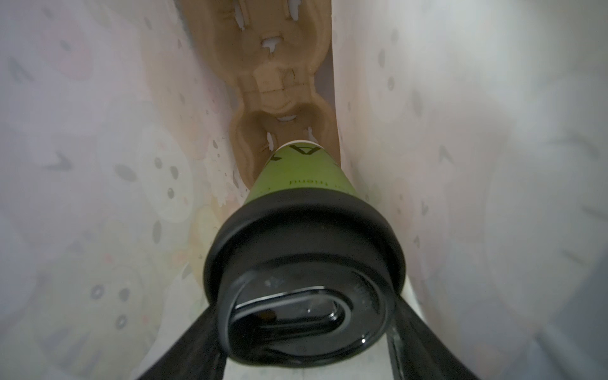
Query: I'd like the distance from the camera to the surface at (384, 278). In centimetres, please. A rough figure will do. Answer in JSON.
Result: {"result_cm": 7}
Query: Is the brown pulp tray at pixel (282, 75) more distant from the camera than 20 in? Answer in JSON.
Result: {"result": false}
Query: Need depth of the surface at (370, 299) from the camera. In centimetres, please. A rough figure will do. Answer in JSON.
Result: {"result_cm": 8}
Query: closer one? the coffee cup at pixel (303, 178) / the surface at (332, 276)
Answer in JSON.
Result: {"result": "surface at (332, 276)"}
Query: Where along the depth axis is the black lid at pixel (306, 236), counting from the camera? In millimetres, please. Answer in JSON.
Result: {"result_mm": 73}
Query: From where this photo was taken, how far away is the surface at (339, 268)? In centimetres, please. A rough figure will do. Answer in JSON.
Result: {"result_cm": 7}
